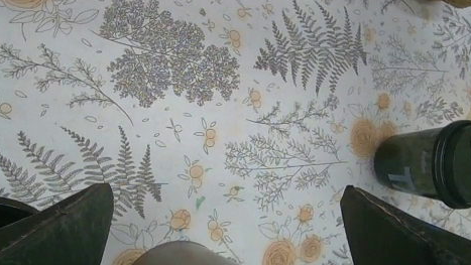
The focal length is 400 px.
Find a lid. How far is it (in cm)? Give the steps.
Position in the image: (466, 153)
Endpoints: (467, 121), (467, 208)
Size in pixels = 208 - 121 = 87 px
Physical size: about 8.5 cm
Distance from the camera = focal length * physical size / size in pixels = 400 * 8.5 / 87 = 39.1 cm
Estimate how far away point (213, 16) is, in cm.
36.1
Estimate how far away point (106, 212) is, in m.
0.146
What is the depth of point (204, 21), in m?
0.356
